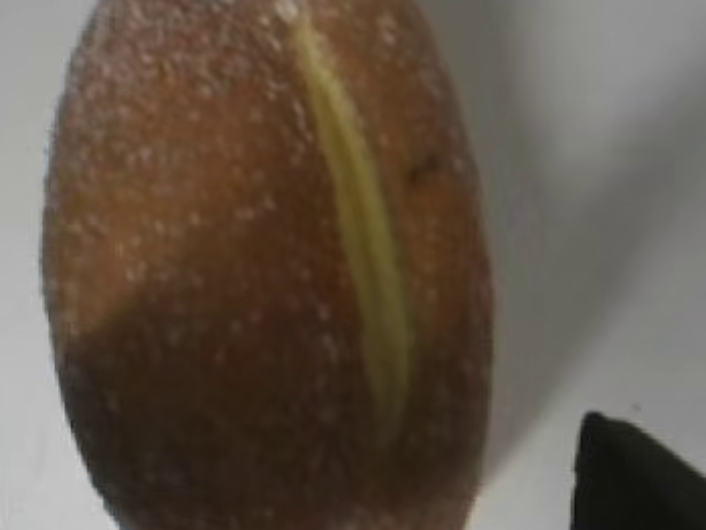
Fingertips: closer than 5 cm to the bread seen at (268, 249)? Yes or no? yes
